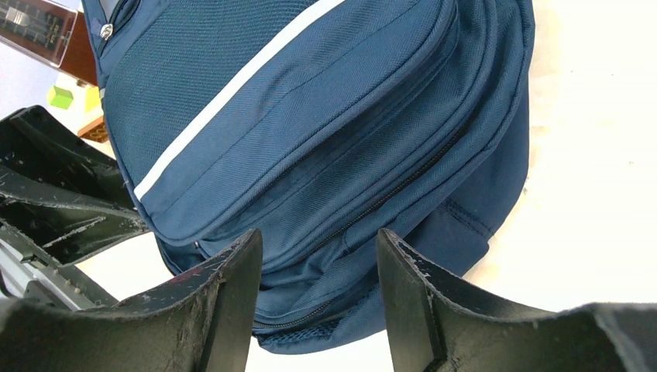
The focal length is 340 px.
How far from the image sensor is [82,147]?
0.873ft

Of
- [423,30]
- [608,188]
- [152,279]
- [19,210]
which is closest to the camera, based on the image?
[423,30]

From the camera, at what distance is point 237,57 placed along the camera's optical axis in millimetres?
183

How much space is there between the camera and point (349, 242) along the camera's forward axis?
17.5 cm

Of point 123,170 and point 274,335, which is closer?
point 274,335

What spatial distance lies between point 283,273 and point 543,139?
0.580 ft

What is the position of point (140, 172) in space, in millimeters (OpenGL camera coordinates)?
(-128, 11, -226)

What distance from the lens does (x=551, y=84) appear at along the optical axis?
0.206 m

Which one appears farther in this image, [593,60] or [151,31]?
[151,31]

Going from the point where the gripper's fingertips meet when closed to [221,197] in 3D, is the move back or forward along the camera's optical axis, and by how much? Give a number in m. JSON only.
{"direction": "forward", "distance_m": 0.036}

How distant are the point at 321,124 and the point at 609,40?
18.3 cm

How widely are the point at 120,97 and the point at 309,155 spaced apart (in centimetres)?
17.3

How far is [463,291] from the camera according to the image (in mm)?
81

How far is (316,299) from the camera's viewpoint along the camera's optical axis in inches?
7.19

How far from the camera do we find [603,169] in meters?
0.186

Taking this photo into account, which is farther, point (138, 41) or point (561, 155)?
point (138, 41)

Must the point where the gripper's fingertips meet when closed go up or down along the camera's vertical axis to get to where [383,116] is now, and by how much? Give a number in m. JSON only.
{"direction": "up", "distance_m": 0.053}

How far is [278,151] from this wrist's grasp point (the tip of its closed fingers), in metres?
0.046

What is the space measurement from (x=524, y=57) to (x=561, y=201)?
0.293ft

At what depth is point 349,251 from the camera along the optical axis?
0.581 feet

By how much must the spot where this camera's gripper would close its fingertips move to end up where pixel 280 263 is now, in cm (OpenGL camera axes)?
(-2.3, -2.2, -3.9)

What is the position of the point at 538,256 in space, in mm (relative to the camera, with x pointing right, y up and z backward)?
(123, -40, -195)

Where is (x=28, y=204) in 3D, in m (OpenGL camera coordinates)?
(-0.213, -0.012, -0.234)

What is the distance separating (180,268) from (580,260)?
0.881 feet

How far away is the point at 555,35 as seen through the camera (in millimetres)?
209

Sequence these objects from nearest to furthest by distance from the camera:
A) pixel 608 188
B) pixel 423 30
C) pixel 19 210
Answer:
pixel 423 30 < pixel 608 188 < pixel 19 210

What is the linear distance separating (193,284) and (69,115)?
2.024 feet
